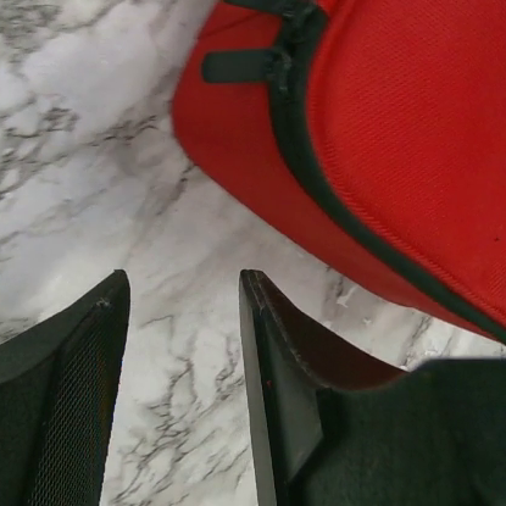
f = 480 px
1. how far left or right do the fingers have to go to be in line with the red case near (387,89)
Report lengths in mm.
right: 63 mm
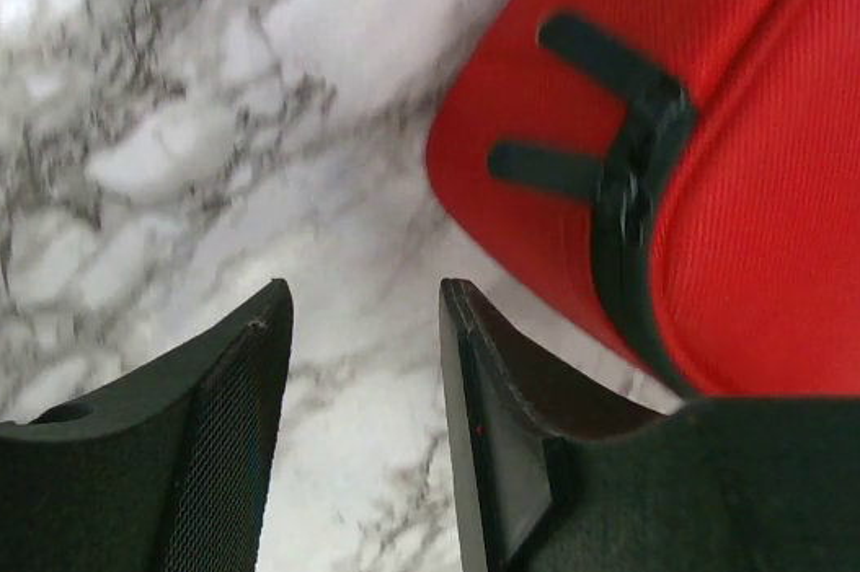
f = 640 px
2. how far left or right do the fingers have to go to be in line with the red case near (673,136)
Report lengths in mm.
right: 60 mm
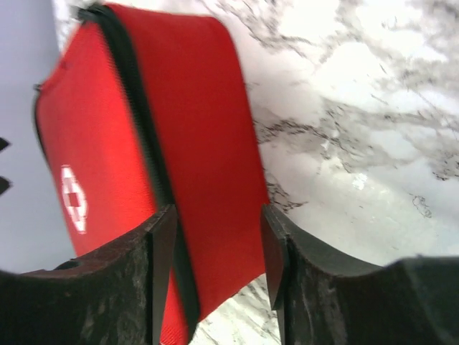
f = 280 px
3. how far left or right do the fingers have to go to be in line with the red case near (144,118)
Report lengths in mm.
left: 39 mm
